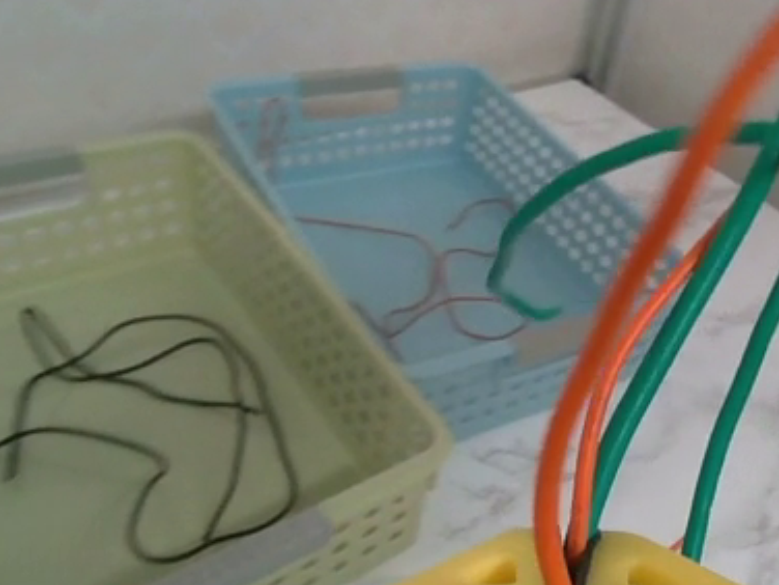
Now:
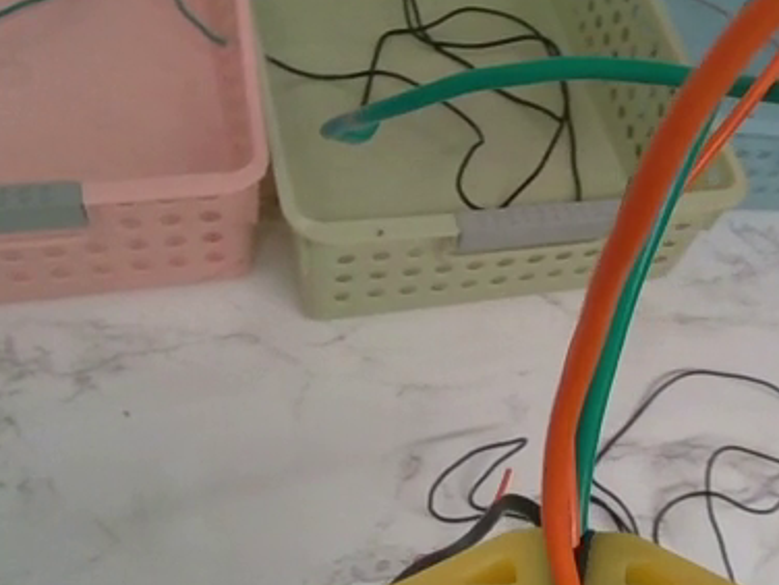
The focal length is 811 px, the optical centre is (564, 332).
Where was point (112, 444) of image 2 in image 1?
out of view
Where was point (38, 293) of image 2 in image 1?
out of view
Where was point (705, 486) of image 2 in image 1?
out of view
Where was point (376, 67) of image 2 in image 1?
[22, 427]
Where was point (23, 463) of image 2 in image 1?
out of view
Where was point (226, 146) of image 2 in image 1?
out of view
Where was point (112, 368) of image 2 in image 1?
out of view
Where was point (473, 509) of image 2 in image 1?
out of view
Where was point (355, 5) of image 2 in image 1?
out of view
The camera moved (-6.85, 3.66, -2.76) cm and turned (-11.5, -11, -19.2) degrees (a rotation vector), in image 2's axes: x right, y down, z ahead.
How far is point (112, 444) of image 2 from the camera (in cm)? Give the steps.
In image 1: out of view, so can't triangulate
Depth by eye ≈ 32.4 cm
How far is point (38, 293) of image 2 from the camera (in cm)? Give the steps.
In image 1: out of view, so can't triangulate
Depth by eye ≈ 33.7 cm
